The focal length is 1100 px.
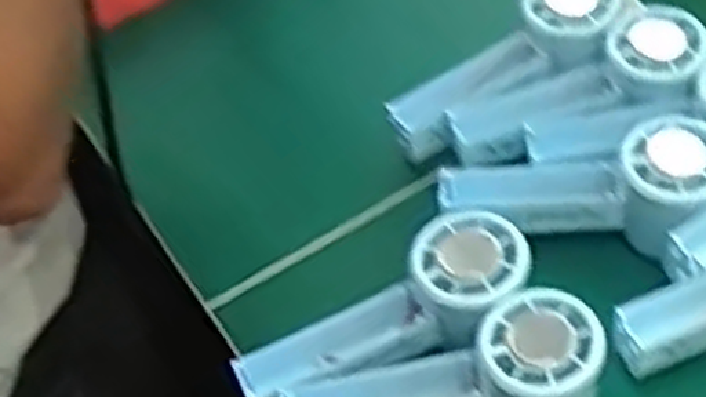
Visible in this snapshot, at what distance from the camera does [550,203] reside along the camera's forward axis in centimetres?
57.4

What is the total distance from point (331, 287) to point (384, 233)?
44mm

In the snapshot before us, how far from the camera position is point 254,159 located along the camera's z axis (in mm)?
1190

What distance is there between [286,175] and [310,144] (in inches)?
1.81

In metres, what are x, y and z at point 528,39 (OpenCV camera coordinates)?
(0.103, -0.094, 0.642)

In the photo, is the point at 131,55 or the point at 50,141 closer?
the point at 50,141

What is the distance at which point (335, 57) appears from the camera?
1.146m

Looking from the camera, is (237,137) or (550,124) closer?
(550,124)

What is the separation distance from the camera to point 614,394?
1.757 feet

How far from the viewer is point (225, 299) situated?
61.3 cm

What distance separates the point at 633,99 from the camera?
1.968ft

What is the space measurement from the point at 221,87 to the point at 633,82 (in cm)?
58.1

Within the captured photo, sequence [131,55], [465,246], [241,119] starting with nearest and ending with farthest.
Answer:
1. [465,246]
2. [131,55]
3. [241,119]

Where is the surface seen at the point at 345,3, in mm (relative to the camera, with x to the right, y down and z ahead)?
(-6, -190, 1088)

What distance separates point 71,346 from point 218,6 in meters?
0.391

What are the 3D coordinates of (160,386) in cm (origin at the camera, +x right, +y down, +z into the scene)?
(-13.0, 12.8, 76.3)

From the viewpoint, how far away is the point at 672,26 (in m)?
0.603

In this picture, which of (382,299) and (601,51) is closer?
(382,299)

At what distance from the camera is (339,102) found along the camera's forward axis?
119.8 cm

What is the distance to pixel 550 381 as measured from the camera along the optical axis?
479 mm

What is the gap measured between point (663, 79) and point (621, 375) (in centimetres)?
16.9

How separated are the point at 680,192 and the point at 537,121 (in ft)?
0.355

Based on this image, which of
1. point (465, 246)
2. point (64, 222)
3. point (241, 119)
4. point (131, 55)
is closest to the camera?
point (465, 246)
